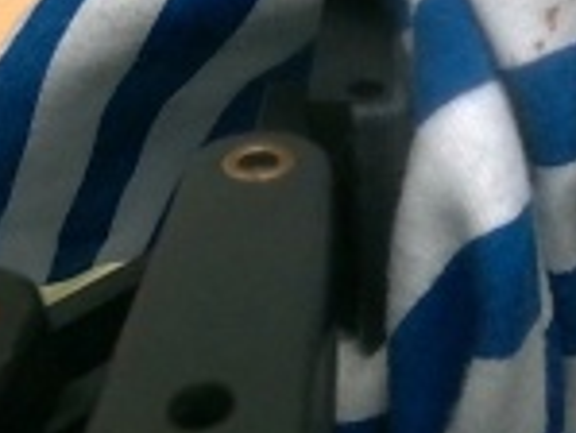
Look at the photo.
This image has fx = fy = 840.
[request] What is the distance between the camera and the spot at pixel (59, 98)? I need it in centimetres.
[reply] Roughly 10.9 centimetres from the viewpoint.
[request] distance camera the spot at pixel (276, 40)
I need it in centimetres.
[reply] It's 10.8 centimetres away.
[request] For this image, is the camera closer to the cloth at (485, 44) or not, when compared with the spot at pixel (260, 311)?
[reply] no
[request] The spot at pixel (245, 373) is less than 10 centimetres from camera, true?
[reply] yes
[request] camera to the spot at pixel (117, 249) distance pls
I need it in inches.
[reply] It's 5.2 inches away.
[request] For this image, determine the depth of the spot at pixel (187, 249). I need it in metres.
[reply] Looks like 0.069 metres.
